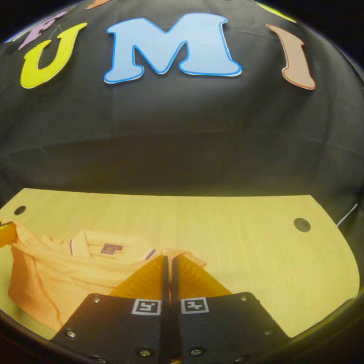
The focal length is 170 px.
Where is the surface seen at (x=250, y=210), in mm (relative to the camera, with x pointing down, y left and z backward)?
(79, -175, -378)

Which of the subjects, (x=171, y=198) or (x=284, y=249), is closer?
(x=284, y=249)

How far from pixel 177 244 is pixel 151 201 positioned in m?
0.160

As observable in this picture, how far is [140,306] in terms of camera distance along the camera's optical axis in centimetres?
5.6

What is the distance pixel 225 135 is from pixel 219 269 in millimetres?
327

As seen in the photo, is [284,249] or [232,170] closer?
[284,249]

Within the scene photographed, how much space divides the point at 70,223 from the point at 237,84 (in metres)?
0.548

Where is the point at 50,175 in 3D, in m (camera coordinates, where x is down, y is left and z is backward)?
(-0.029, 0.445, -0.415)

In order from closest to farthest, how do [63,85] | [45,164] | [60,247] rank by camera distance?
[60,247] < [63,85] < [45,164]

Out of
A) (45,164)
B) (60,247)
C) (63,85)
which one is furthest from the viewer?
(45,164)

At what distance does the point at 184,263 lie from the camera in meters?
0.119

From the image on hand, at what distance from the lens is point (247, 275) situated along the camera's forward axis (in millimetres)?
215

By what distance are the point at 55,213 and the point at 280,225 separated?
57.7 cm

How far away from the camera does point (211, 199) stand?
16.50 inches

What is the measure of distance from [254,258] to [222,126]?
0.330 meters

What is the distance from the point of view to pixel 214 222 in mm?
340

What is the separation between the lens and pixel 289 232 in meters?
0.295

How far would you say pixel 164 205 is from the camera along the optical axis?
39.7 cm

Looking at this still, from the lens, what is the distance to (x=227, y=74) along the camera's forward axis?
11.36 inches

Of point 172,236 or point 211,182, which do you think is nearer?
point 172,236

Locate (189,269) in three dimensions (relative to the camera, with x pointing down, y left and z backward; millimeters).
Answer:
(78, -8, -110)

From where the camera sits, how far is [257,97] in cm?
31.2

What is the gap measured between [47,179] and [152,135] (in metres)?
0.418
